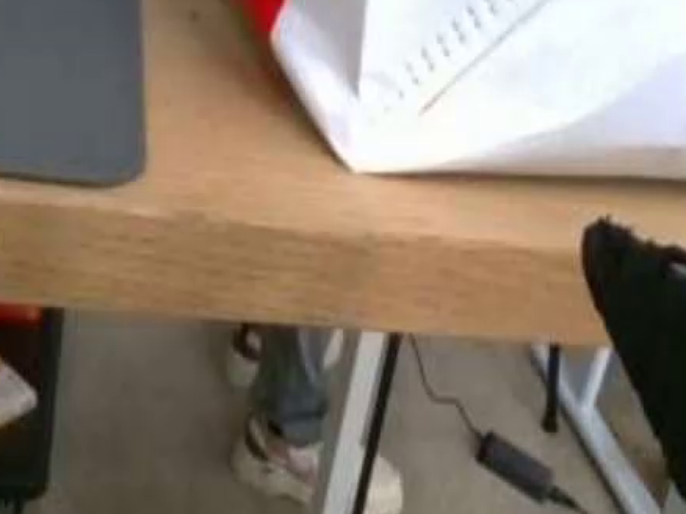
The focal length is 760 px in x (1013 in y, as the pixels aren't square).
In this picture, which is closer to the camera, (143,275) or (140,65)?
(143,275)

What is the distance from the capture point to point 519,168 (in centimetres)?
23.2

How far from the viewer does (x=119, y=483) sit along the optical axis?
1.193 metres

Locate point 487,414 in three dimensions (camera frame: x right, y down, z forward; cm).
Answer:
(29.0, 24.2, 162.6)

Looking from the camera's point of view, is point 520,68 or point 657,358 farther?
point 520,68

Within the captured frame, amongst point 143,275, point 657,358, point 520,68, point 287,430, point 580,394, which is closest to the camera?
point 657,358

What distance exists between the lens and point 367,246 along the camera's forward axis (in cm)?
19.3

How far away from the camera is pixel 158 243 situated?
7.13 inches

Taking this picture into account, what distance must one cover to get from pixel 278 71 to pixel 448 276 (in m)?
0.103

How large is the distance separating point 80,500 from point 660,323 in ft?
3.796

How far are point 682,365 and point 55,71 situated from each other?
19.0 centimetres

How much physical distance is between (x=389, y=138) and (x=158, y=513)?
1.050 metres

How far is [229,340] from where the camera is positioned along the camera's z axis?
155.4 cm

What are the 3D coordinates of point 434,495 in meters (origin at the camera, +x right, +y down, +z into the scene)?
(0.156, 0.317, 1.389)

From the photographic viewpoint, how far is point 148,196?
0.184 meters

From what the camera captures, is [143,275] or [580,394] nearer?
[143,275]

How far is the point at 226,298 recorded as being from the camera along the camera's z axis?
0.190m

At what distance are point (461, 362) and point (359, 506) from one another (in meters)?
0.600

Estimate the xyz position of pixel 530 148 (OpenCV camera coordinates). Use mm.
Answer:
(53, -24, 229)

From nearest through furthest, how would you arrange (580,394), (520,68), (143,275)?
(143,275) < (520,68) < (580,394)

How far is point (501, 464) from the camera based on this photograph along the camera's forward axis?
1.496 meters

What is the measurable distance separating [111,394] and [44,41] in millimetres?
1154

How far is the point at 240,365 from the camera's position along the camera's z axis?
4.936 feet
